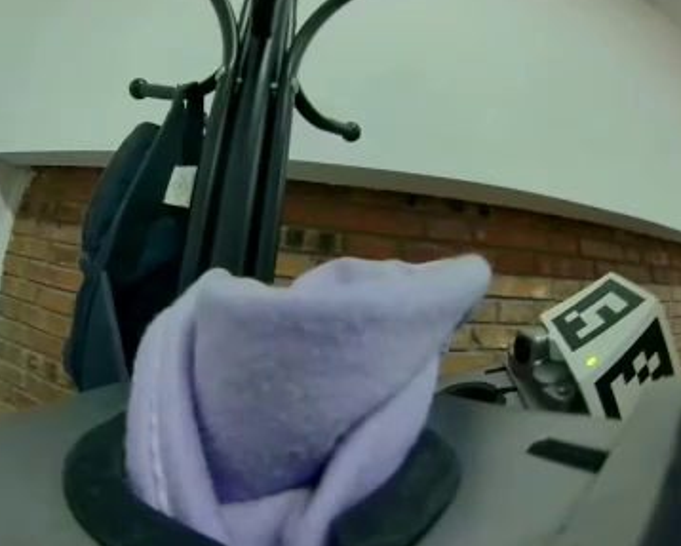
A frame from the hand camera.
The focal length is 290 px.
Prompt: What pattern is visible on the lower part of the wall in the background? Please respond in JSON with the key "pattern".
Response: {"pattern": "brick"}

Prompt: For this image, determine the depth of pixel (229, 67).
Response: approx. 5.8 in

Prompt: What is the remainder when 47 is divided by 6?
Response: The remainder is 5.

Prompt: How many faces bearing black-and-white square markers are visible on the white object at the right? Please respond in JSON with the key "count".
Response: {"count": 2}

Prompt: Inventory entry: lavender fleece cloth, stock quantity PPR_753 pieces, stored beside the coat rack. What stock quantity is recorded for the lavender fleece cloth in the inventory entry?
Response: The recorded stock quantity is PPR_753 pieces.

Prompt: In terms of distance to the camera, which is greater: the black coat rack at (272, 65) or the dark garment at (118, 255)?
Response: the black coat rack

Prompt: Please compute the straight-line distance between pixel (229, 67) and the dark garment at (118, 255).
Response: approx. 5.5 in

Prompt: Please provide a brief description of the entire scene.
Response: A pale lavender cloth stands upright in the foreground, surrounded at its base by a dark, rounded shape on a grey surface. Behind it are a black coat rack with a dark item hanging from it and a wall that is brick below and pale above. At the right is a white object bearing black-and-white markers and a small yellow-green light.

